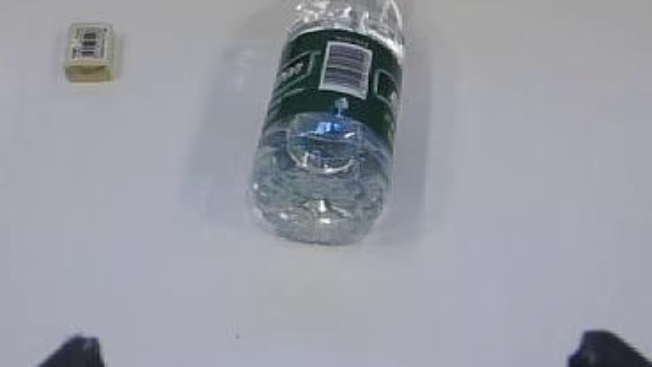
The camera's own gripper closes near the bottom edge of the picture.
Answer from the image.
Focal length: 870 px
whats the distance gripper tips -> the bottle Approximately 24.1 cm.
